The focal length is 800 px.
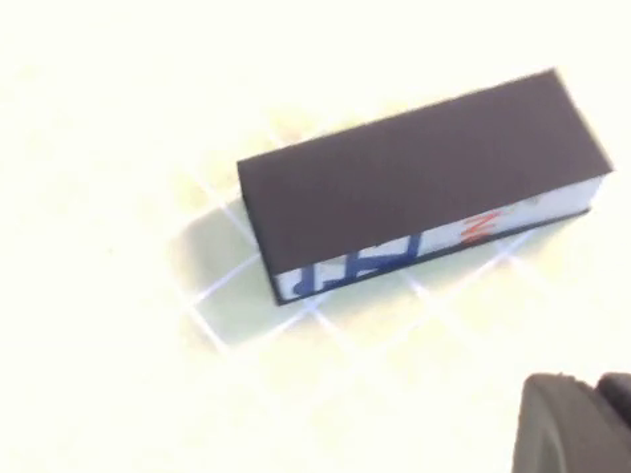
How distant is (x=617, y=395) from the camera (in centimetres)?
10.6

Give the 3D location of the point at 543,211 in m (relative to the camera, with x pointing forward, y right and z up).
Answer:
(0.398, 0.111, 0.012)

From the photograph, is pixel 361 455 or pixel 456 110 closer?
pixel 361 455

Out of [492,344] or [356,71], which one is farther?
[356,71]

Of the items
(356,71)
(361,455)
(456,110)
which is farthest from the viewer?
(356,71)

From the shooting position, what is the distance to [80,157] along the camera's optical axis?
1.460ft

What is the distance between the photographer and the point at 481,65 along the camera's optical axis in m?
0.46

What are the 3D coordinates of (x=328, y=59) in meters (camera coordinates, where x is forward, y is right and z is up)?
(0.469, 0.007, 0.102)

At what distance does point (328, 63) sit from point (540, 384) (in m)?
0.38

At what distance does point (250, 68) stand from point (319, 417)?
211 mm

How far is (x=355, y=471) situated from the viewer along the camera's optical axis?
1.176ft

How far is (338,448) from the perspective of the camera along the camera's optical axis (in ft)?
1.19

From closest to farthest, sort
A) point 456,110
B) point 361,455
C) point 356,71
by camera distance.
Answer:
point 361,455 < point 456,110 < point 356,71

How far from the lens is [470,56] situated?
465mm

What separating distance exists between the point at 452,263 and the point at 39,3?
0.30 meters

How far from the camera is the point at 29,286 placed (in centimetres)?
40.8

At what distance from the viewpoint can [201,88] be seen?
0.46 meters

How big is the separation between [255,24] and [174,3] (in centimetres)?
5.4

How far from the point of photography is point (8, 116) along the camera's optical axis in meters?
0.46

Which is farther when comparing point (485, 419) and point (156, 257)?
point (156, 257)

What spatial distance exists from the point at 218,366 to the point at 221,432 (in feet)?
0.11

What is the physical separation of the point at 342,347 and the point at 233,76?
0.582ft

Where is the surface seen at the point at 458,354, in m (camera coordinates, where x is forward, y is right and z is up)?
(0.383, 0.068, -0.056)
